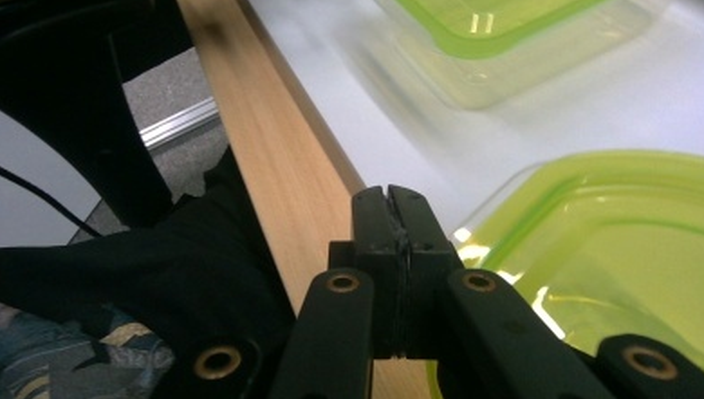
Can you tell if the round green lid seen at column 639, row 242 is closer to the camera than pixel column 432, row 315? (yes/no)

no

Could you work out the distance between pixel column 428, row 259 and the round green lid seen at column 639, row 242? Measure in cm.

12.4 cm

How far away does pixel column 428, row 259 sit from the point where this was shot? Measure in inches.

3.1 in

